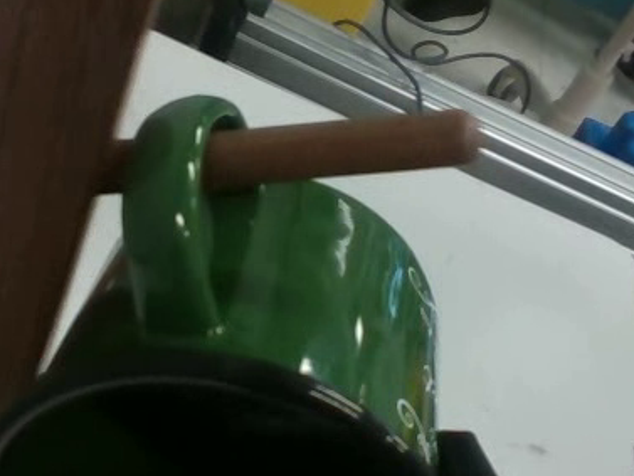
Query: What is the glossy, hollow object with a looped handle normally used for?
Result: Holding drinks
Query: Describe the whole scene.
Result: A glossy green mug hangs by its handle from a round wooden peg that sticks out of a dark brown wooden post. Behind it is a white surface edged by a silver metal rail. Beyond the rail are a dark cable and some blue and yellow items.
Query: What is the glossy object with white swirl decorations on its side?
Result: A mug
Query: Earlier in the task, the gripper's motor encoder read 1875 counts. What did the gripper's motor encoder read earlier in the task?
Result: 1875 counts
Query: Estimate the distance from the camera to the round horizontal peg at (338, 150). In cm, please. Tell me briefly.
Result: It's roughly 16.9 centimeters from the lens.
